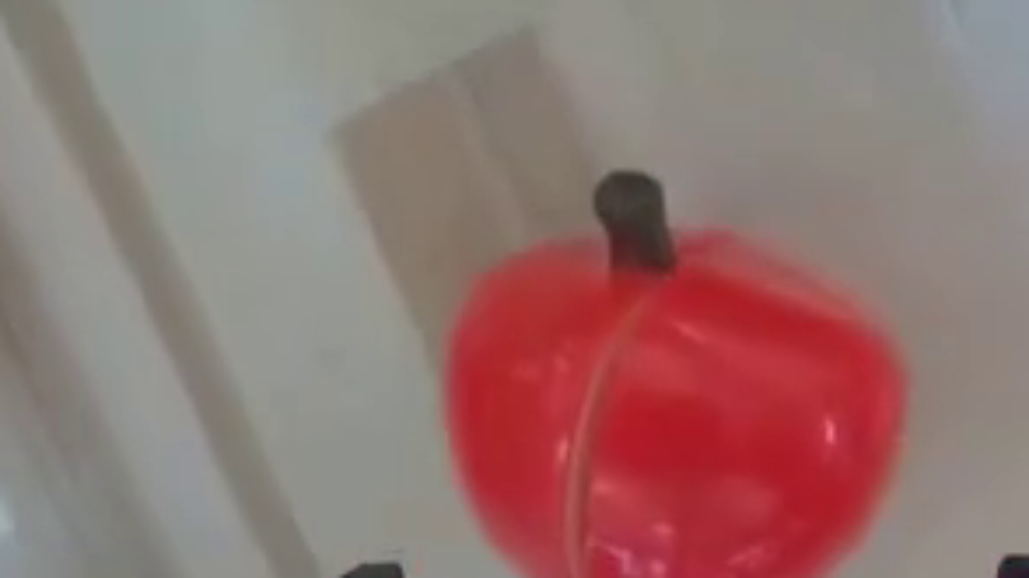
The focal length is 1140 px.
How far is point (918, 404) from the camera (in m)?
0.171
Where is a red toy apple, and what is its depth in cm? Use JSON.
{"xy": [673, 383], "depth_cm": 12.7}
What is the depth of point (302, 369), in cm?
18.9
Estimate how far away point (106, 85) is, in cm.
18.7
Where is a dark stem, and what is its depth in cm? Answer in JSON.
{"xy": [635, 204], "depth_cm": 13.4}
